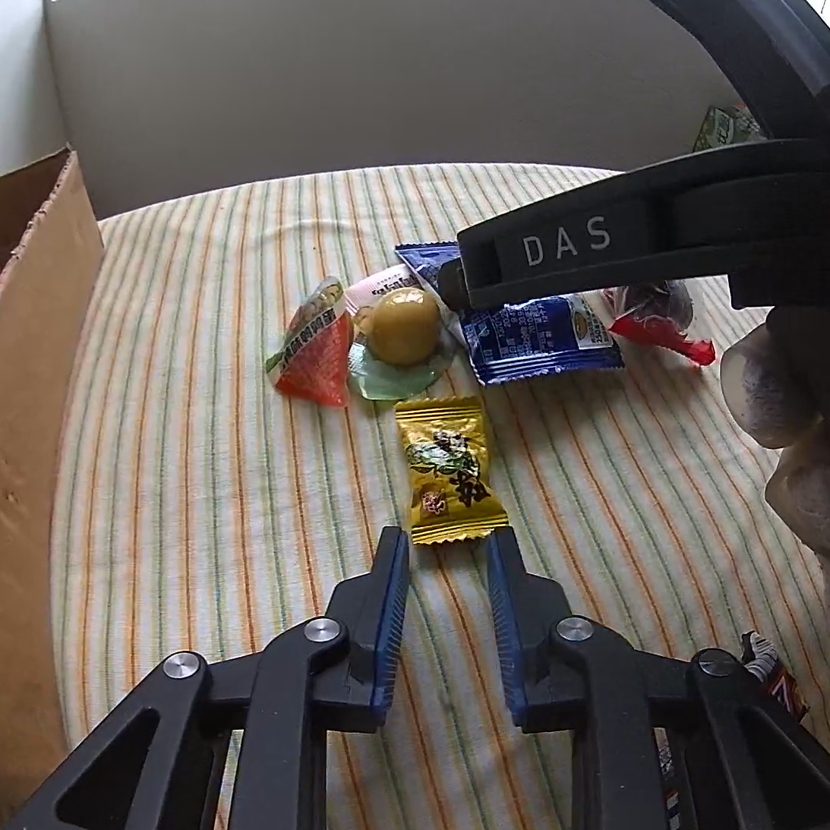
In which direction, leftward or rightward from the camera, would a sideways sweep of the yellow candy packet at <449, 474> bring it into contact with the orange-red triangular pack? Leftward
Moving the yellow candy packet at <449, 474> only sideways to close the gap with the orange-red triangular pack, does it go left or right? Left
